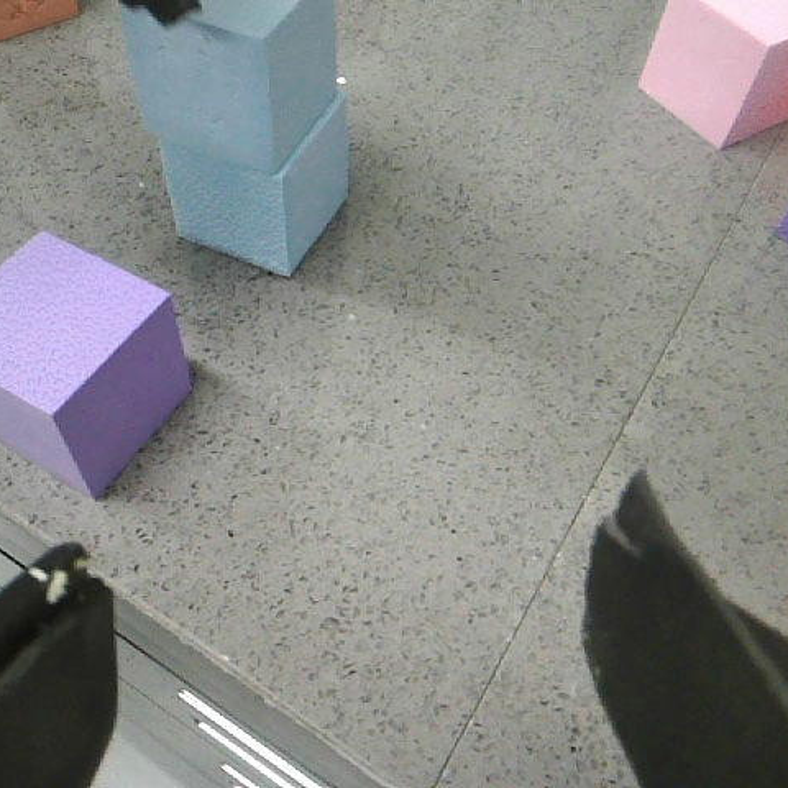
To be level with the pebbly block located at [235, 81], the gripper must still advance 210 mm.
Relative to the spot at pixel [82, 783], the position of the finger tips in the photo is higher.
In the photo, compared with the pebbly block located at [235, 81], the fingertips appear lower.
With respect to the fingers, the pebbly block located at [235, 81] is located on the left.
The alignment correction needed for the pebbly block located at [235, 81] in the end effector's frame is 37 mm to the left and 67 mm up.
